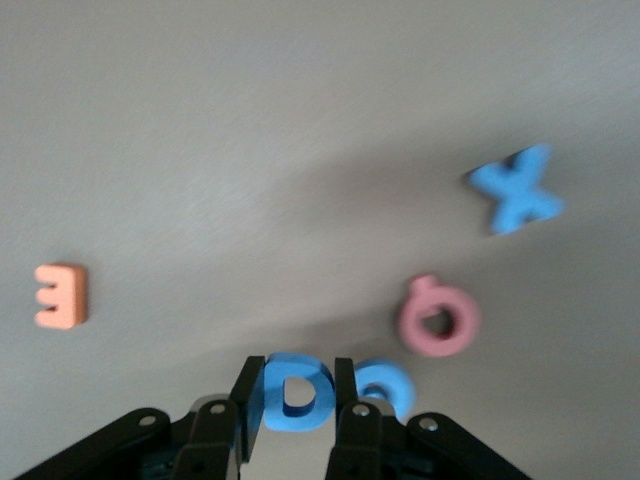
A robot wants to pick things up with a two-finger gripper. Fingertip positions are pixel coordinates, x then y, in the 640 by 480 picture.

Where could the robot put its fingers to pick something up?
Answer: [[485, 252], [540, 124]]

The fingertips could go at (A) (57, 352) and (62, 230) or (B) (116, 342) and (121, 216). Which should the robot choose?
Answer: A

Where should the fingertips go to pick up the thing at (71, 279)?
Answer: [[26, 288], [104, 299]]

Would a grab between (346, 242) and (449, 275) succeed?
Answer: No

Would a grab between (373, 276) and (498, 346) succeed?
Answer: Yes

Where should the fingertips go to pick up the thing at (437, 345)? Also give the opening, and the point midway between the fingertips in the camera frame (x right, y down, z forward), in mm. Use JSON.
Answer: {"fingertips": [[390, 303], [482, 326]], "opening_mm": 44, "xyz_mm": [53, 33, 182]}

